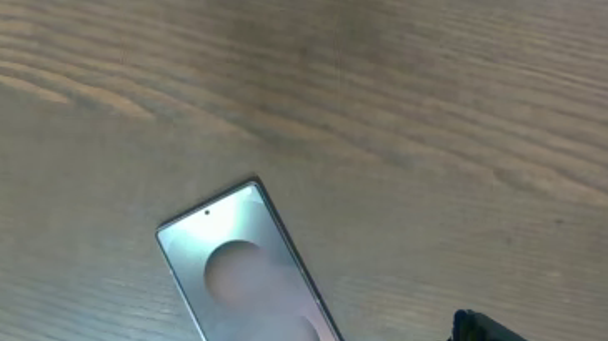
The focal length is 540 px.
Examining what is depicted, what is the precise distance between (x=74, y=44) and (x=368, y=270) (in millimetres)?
263

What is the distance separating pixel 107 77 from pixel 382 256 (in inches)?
9.05

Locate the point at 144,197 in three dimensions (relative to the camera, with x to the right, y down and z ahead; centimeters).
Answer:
(-11.0, 1.8, 36.3)

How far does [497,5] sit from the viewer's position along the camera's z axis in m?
0.421

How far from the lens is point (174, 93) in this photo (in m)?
0.377

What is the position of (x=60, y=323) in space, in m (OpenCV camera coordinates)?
(-0.161, 0.102, 0.344)

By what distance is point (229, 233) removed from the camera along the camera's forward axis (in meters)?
0.359

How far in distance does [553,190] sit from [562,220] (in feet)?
0.070

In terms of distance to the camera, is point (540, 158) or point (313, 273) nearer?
point (313, 273)

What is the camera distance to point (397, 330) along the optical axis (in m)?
0.375

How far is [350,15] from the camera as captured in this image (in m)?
0.404

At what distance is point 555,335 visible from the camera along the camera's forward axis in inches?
15.32

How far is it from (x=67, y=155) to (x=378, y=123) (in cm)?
22.1

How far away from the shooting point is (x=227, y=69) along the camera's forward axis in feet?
1.263

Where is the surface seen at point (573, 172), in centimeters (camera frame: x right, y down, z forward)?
(18.8, 0.1, 40.9)

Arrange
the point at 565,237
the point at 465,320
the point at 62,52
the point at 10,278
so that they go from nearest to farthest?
the point at 465,320
the point at 10,278
the point at 62,52
the point at 565,237

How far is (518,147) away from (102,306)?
0.310 metres

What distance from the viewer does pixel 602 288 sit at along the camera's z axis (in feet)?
1.307

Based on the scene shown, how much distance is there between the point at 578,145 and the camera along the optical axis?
16.24 inches

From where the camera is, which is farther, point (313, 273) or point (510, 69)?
point (510, 69)

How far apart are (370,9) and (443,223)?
0.164 metres

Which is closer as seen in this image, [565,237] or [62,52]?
[62,52]

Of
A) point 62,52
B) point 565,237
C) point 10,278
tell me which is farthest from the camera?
point 565,237
